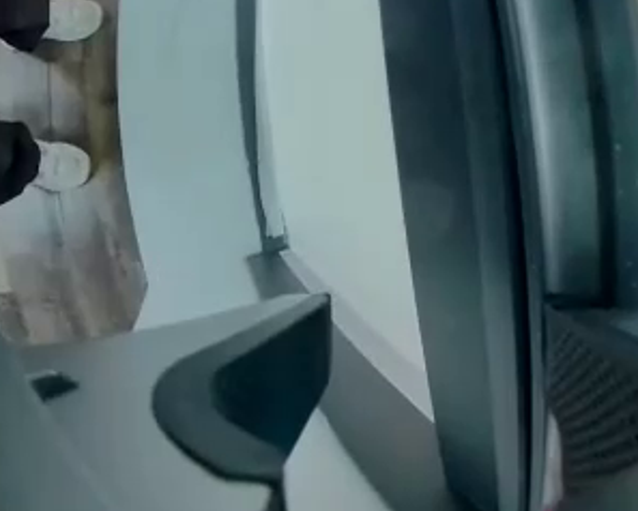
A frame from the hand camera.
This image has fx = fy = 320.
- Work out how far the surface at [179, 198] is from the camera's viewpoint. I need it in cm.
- 85.7 cm
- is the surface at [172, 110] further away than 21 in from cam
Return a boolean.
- true
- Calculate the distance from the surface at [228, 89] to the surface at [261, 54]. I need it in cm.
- 12.5 cm
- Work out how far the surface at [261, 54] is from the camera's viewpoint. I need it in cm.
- 77.9 cm
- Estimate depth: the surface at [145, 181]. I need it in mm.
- 829 mm
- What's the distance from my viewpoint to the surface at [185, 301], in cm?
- 82.7 cm
